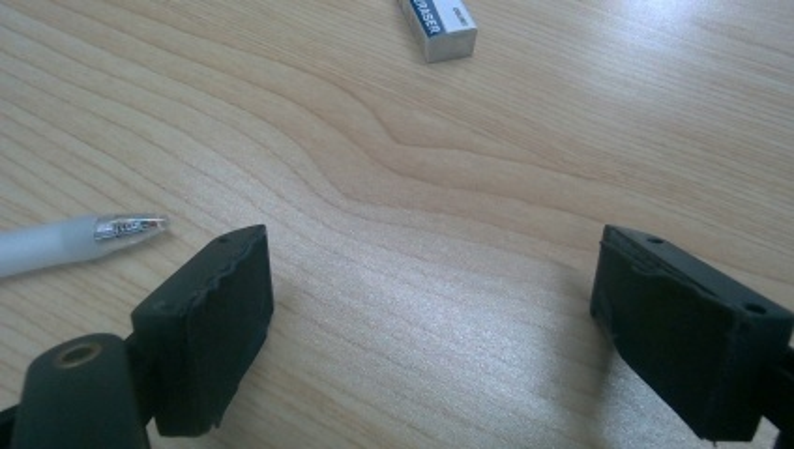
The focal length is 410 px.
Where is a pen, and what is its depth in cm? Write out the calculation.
Location: (77, 238)
Opposite edges: (78, 217), (86, 259)
Size in the image = √((86 - 78)² + (259 - 217)²) = 43 px
Physical size ≈ 1.1 cm
Depth = focal length × physical size / size in the image = 410 × 1.1 / 43 = 10.5 cm
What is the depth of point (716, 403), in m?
0.060
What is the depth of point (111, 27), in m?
0.157
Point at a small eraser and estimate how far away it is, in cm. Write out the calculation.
Location: (442, 25)
Opposite edges: (412, 30), (476, 30)
Size in the image = 476 - 412 = 64 px
Physical size ≈ 2.3 cm
Depth = focal length × physical size / size in the image = 410 × 2.3 / 64 = 14.7 cm
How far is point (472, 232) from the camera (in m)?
0.113
